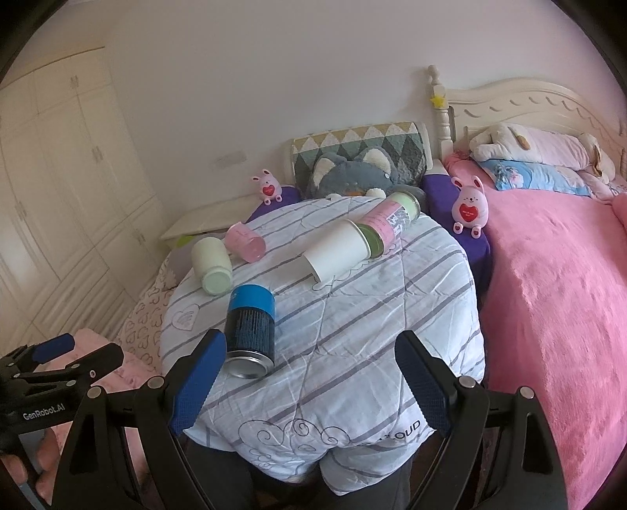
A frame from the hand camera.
Listing the grey cat plush and the pink cup near (242, 241) by position from left to right, someone accidentally reversed the order. Which ended up last, the pink cup near (242, 241) or the grey cat plush?
Answer:
The pink cup
True or false: from the camera, it is false that the grey cat plush is left of the pink cup near (242, 241)?
Answer:
True
Pulled directly away from the camera, would the white paper cup near (343, 246) lead the way ahead of the grey cat plush?
Answer:
No
Applying a synthetic depth-of-field filter focused right near the lens, which would lose less detail, the white paper cup near (343, 246) or the grey cat plush?
Answer:
The white paper cup
